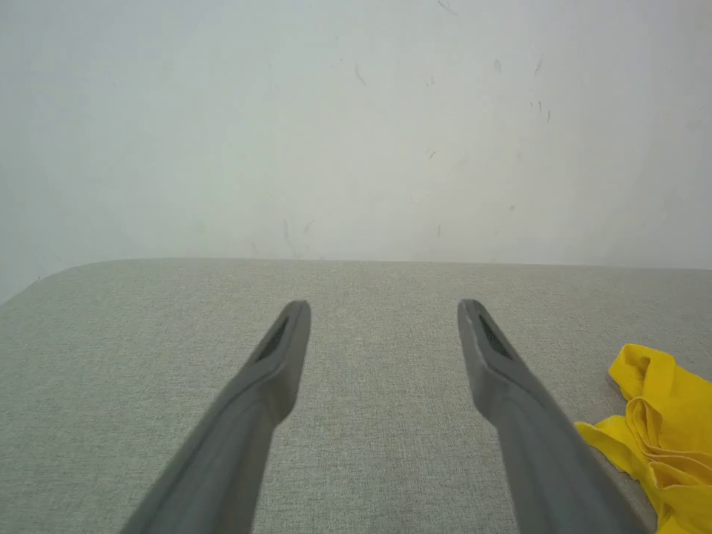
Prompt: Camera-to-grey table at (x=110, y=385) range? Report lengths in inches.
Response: 11.3 inches.

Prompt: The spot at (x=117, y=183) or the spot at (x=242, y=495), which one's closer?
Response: The spot at (x=242, y=495).

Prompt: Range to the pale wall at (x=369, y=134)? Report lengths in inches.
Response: 22.3 inches.

